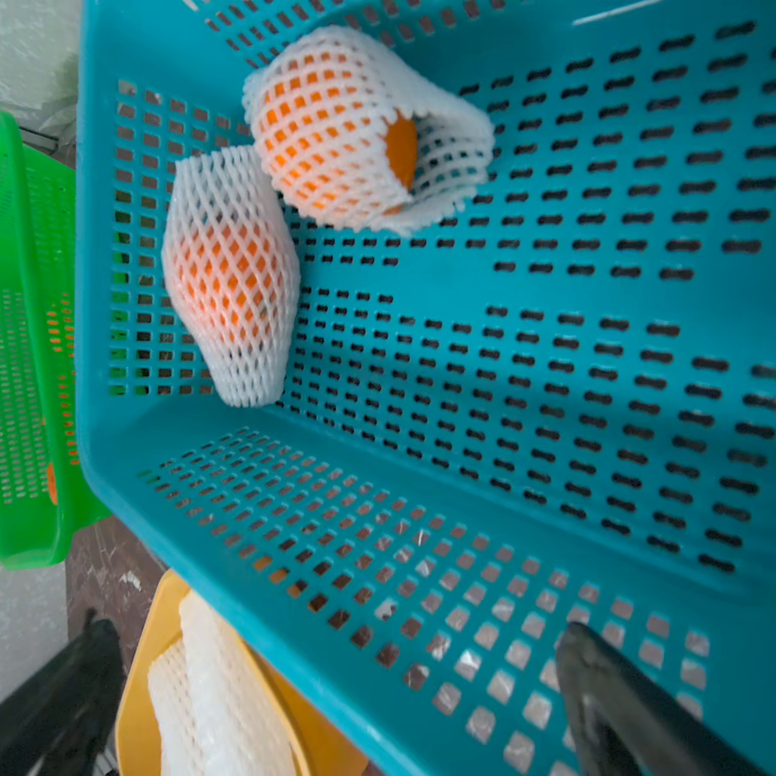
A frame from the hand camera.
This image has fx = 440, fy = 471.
- From the jaws, how far left or right is the teal basket at pixel (622, 413)?
- Right: 0.107 metres.
- The yellow tray at pixel (139, 745) — how much sideways and how much up or down to line up?
- Left: 0.158 metres; down: 0.306 metres.
- if the hand moves 0.058 metres straight ahead, does it still fall short of the yellow tray at pixel (139, 745)
- Yes.
- How far in front of the end effector tip, along its axis, is the teal basket at pixel (622, 413)?
- 0.082 metres.
